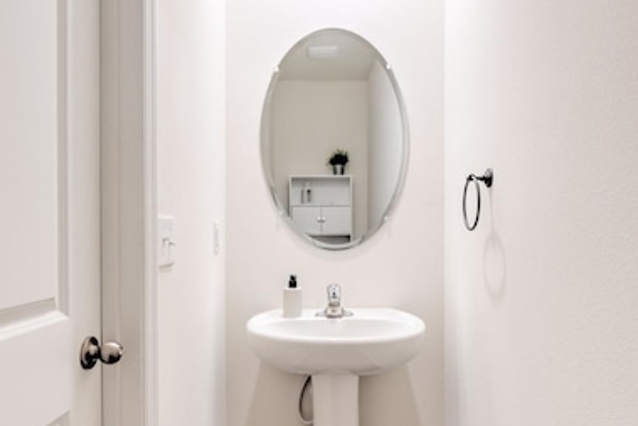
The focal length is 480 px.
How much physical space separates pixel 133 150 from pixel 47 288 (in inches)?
12.8

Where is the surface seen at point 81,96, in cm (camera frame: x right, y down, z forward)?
(-44, -21, 92)

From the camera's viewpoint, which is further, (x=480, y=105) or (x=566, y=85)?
(x=480, y=105)

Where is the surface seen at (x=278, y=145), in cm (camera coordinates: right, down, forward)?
(-16, -26, 193)

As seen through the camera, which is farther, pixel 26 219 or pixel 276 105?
pixel 276 105

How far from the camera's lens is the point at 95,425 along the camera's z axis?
940 millimetres

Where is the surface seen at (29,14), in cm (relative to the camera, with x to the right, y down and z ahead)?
(-43, -30, 75)

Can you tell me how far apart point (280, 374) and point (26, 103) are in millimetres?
1382

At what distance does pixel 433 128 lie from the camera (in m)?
1.92

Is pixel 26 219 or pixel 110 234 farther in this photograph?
pixel 110 234

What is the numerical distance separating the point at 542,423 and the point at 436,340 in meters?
0.87

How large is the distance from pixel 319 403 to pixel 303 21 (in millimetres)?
1447

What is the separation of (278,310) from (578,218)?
1.20 metres

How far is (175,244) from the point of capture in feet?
3.97

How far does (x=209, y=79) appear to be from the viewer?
1663mm

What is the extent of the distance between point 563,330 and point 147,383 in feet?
2.76

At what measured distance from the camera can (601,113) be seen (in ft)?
2.59

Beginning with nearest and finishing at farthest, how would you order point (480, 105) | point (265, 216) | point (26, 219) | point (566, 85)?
1. point (26, 219)
2. point (566, 85)
3. point (480, 105)
4. point (265, 216)

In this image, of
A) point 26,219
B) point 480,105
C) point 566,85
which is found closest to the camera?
point 26,219

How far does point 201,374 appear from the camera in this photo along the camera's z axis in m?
1.47

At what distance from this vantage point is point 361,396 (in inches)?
72.3

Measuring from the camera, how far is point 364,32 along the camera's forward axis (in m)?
1.94

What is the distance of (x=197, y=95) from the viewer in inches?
58.6
